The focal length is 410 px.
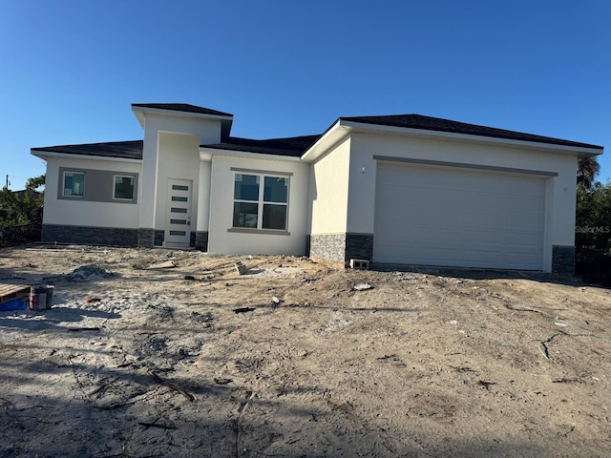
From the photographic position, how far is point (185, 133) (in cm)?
1596

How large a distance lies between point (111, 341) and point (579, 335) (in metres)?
6.34

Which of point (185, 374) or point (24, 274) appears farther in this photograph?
point (24, 274)

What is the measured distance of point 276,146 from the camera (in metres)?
15.4

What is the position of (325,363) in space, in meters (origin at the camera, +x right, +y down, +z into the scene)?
(0.22, 1.53, 4.68)

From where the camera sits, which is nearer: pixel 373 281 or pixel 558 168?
pixel 373 281

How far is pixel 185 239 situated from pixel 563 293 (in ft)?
43.4

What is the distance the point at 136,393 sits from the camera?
3.77 meters

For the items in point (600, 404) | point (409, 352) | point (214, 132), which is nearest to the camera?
point (600, 404)

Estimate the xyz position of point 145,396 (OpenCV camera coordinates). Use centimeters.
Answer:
(-146, 153, 372)

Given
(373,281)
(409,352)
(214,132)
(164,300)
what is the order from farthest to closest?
1. (214,132)
2. (373,281)
3. (164,300)
4. (409,352)

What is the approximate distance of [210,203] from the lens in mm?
13375

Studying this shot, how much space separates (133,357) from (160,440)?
1.79 meters

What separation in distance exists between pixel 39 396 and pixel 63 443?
35.5 inches

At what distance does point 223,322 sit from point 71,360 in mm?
2107

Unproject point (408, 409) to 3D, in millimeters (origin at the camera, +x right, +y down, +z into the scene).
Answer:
(919, 1621, 3664)

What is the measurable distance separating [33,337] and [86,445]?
2.85 m

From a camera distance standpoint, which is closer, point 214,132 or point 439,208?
point 439,208

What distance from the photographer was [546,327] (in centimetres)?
604

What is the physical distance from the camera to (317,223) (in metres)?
12.7

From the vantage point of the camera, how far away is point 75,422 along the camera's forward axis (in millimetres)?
3240

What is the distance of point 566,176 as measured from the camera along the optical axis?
11219 mm

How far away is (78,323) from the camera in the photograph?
18.8 ft
